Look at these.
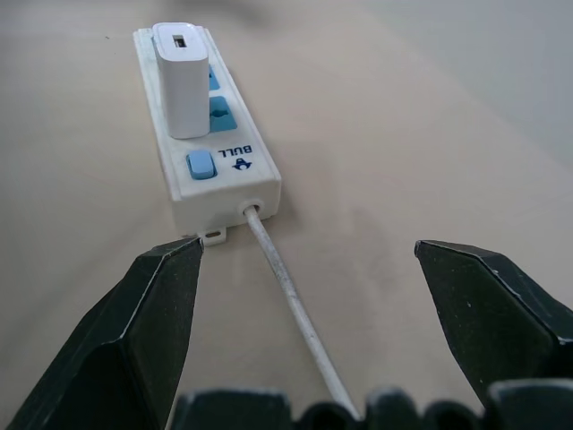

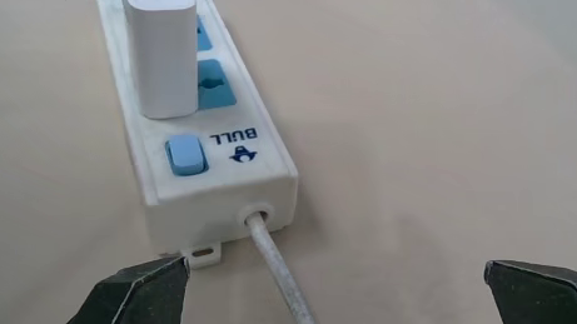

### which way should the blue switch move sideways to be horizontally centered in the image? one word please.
right

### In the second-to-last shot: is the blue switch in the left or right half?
left

